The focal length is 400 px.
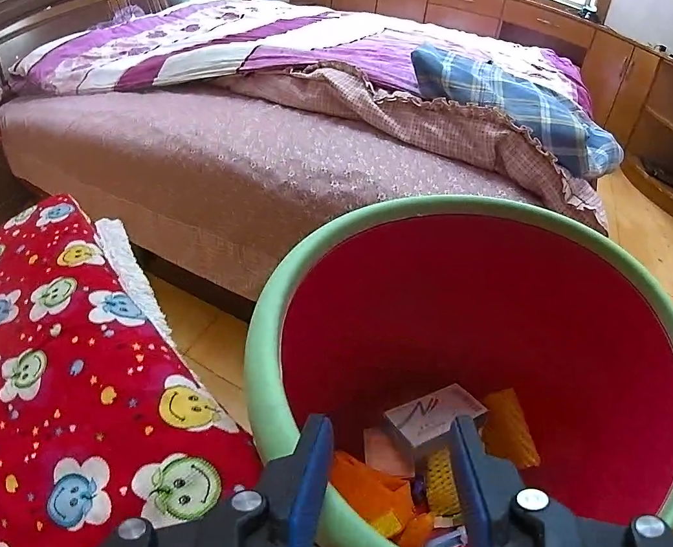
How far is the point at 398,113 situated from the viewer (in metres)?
0.576

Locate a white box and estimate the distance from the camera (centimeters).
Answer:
(433, 417), 32.9 centimeters

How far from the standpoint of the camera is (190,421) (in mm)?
152

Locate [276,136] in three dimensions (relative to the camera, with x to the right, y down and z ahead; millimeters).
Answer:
(-102, -224, 621)

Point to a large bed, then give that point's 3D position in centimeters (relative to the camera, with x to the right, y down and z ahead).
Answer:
(246, 155), at (-14.4, -18.5, 59.6)

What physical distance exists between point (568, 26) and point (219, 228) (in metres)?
2.523

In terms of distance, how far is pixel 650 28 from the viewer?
1.715 metres

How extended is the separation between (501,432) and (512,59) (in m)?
1.331

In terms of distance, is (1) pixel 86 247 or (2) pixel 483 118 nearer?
(1) pixel 86 247

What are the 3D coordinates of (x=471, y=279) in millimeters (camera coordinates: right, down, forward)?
(97, 4, 276)

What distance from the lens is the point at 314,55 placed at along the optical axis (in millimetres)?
696

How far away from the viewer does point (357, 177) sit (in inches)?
20.97

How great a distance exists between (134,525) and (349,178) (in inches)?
20.00

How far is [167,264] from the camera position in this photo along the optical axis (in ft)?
3.019

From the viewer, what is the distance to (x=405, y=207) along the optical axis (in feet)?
0.790

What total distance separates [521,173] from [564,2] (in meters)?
2.783

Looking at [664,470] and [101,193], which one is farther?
[101,193]

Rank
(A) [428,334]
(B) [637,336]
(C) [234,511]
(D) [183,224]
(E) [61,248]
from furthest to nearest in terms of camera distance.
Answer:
(D) [183,224] → (A) [428,334] → (E) [61,248] → (B) [637,336] → (C) [234,511]

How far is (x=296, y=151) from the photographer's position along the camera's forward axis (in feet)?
1.916

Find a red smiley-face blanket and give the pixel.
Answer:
[13, 414]
